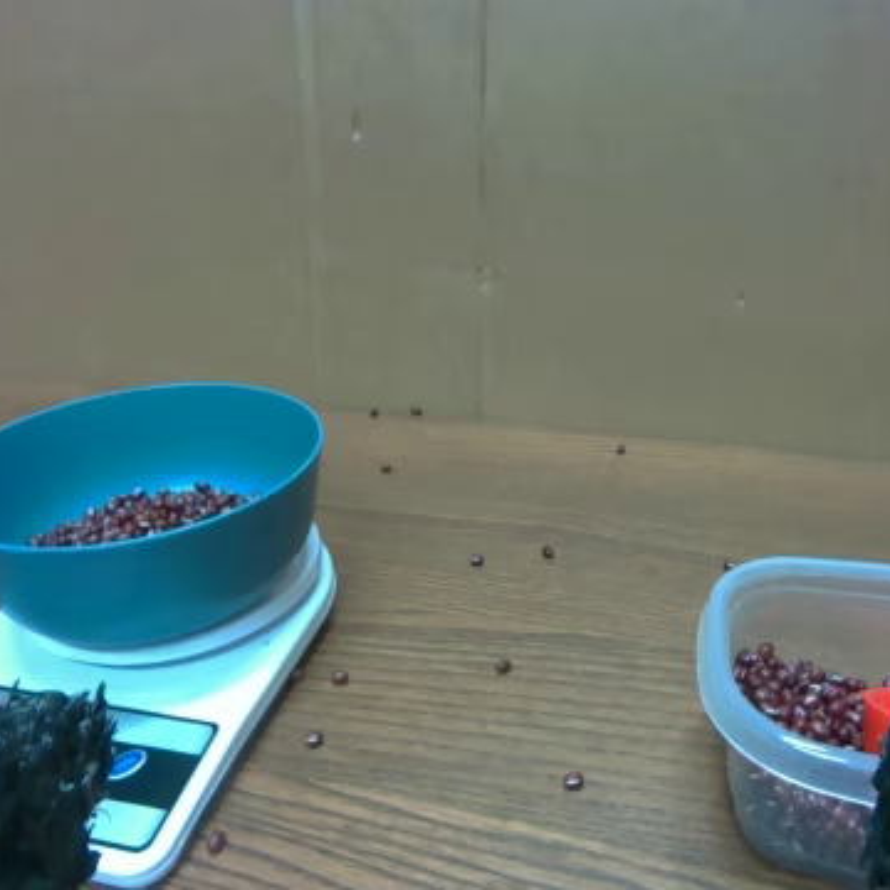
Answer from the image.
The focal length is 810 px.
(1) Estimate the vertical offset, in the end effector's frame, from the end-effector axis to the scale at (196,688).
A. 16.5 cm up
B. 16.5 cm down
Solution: B
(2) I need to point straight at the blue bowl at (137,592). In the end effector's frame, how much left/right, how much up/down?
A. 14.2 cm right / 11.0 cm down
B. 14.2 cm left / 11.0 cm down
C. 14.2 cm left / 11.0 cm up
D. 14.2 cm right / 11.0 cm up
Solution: B
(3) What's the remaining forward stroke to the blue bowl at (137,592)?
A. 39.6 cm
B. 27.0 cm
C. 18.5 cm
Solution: C
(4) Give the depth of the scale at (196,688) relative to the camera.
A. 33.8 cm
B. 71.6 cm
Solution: A
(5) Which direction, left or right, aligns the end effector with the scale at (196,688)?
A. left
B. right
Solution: A
